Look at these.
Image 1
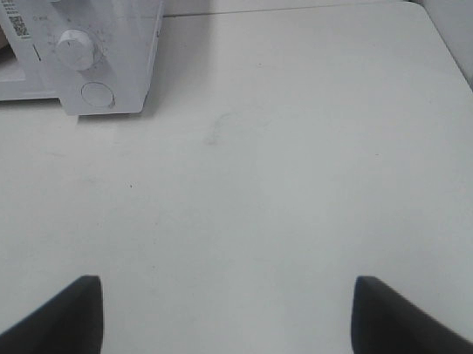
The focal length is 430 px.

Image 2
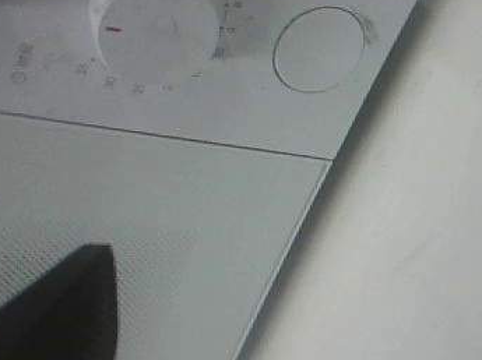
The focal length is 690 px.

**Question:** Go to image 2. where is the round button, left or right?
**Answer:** right

